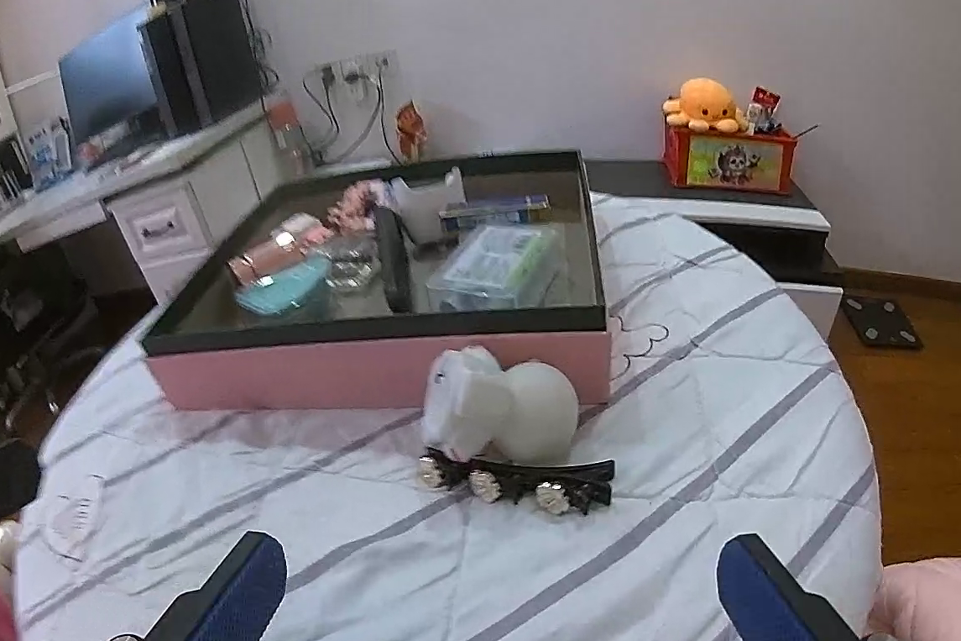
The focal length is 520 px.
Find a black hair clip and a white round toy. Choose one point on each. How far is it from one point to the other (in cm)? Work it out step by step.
Black hair clip: at (561, 490), depth ~ 21.6 cm
White round toy: at (524, 410), depth ~ 22.4 cm
Difference in the image plane ~ 3.7 cm
Depth difference = 22.4 - 21.6 = 0.8 cm
Total distance = sqrt(difference in the image plane**2 + depth difference**2) = sqrt(3.7**2 + 0.8**2) = 3.8 cm
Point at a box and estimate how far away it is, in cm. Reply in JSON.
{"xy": [752, 164], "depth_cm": 110.5}
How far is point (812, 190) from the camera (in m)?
1.304
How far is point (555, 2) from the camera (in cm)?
106.3
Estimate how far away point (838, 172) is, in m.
1.243
